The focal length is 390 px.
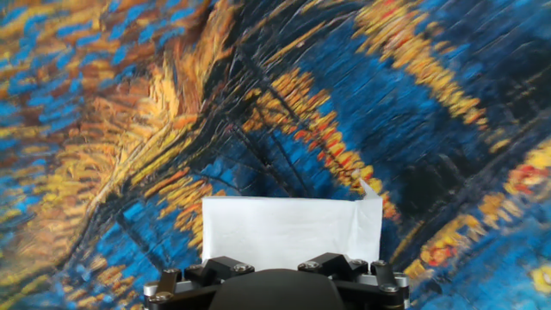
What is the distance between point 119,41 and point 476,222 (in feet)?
1.253

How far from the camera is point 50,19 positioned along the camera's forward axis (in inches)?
15.11

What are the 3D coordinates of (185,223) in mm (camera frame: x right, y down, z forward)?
(-92, 62, 382)

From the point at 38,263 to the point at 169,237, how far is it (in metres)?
0.139

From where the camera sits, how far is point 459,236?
367mm

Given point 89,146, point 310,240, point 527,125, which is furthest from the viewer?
point 89,146

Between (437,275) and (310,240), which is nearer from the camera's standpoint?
(310,240)

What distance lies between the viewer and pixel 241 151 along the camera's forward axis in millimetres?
376

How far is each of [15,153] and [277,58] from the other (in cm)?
27.9

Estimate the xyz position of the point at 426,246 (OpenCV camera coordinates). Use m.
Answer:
(0.140, 0.081, 0.369)

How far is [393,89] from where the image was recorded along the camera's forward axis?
36.5 centimetres

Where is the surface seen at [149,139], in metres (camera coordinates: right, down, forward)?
(-0.127, -0.021, 0.383)

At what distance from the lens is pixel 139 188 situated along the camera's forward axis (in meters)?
0.385

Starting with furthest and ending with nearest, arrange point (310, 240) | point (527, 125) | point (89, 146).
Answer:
point (89, 146) → point (527, 125) → point (310, 240)

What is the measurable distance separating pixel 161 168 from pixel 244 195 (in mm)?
86

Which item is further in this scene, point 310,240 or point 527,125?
point 527,125

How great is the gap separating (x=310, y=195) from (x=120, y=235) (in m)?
0.193

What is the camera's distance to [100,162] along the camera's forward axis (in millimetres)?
387

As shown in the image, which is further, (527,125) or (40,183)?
(40,183)

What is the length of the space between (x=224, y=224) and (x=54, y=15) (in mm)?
299

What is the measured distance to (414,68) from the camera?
14.26 inches

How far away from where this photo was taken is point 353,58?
366 millimetres

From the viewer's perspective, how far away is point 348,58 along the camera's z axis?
36.6 cm
